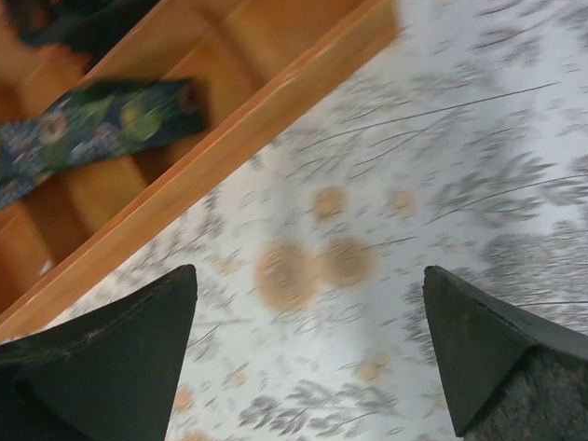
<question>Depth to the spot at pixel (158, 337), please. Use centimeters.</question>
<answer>11 cm</answer>
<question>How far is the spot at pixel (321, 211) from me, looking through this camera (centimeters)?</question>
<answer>26 cm</answer>
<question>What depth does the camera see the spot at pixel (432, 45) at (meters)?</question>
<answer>0.24 m</answer>
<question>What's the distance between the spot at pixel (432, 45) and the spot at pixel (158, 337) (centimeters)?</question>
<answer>22 cm</answer>
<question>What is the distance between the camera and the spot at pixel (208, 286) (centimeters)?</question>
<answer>28 cm</answer>
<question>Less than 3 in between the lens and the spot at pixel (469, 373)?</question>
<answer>no</answer>
